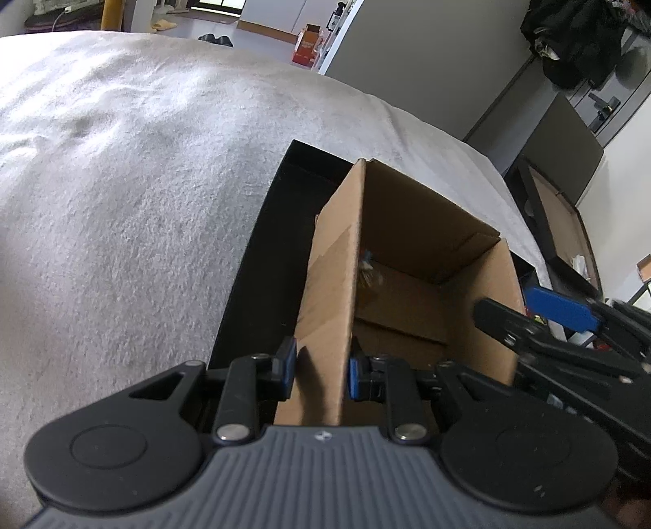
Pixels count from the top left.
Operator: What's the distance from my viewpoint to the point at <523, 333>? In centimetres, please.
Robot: 10.2 centimetres
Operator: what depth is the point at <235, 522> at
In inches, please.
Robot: 1.4 inches
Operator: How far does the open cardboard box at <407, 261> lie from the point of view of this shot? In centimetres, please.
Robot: 27.1 centimetres
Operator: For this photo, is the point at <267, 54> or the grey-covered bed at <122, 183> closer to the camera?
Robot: The grey-covered bed at <122, 183>
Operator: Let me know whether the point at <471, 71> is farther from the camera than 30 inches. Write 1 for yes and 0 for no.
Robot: 1
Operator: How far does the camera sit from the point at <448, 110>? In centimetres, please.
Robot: 146.9 centimetres
